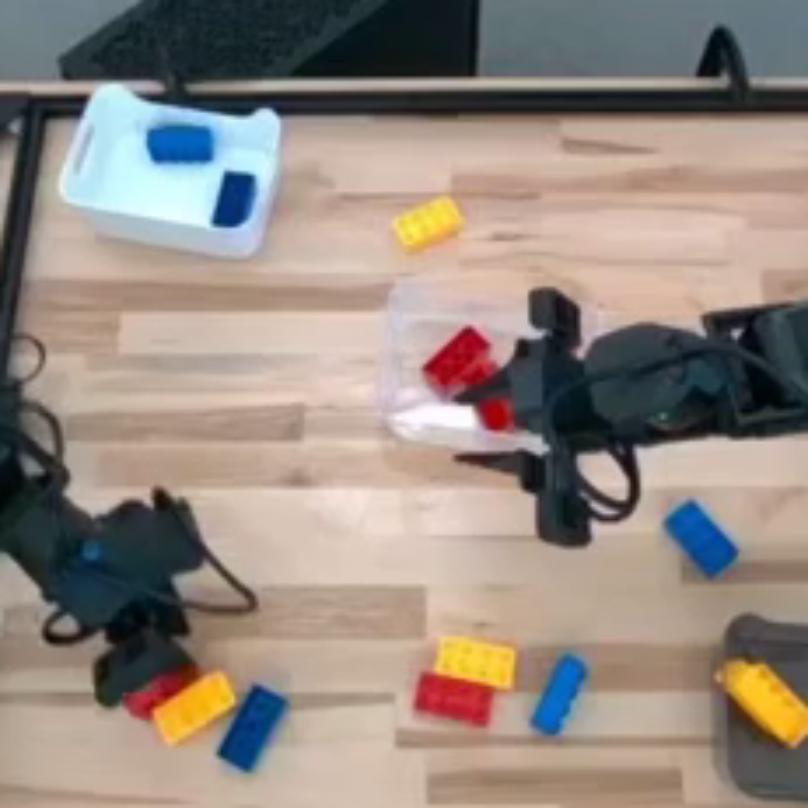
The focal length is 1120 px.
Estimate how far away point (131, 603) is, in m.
0.837
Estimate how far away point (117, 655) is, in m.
0.799
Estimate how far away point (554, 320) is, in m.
0.803
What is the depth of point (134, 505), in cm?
92.5
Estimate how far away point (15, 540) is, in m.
0.753
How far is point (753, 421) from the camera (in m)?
0.697
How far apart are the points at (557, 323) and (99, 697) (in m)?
0.418
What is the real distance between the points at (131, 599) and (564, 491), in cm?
34.0
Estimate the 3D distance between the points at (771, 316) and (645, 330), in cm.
9.6
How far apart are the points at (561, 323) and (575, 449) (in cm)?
11.4
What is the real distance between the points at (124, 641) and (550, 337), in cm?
38.0
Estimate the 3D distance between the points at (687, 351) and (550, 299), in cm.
15.7
